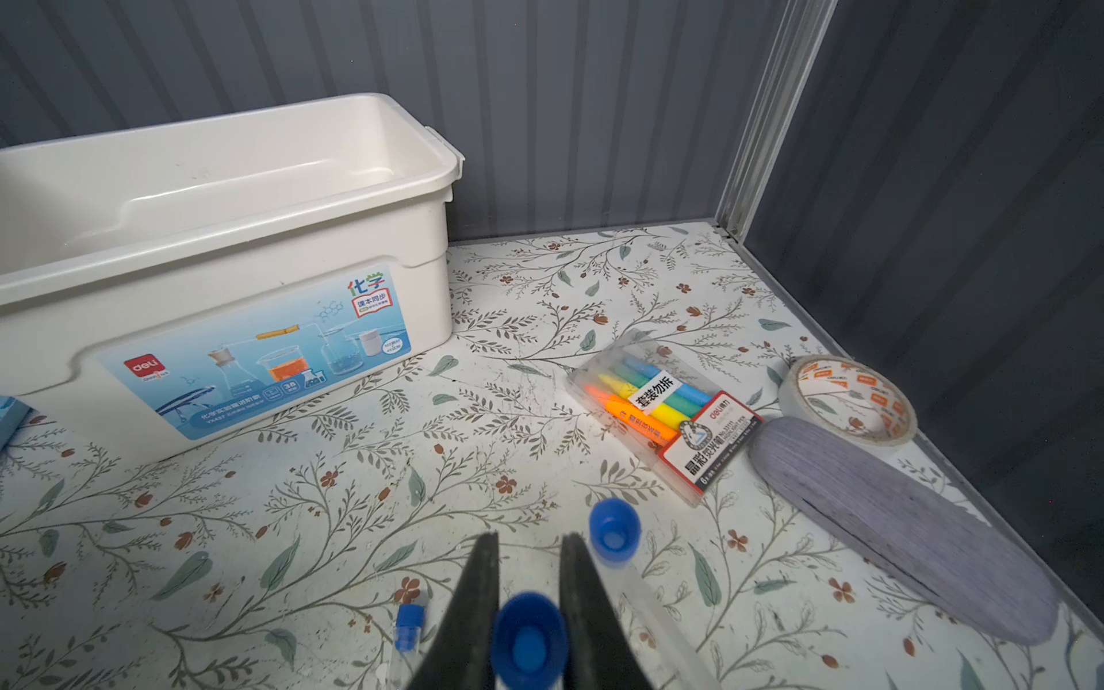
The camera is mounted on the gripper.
[request] will need to grip the marker pack, how wide is it
[reply] approximately 5.4 in
[request] distance the tape roll seen at (x=834, y=391) and the grey pouch seen at (x=949, y=556)
[reply] approximately 6.0 in
[request] Which is the more faraway one, the tape roll or the grey pouch?
[reply] the tape roll
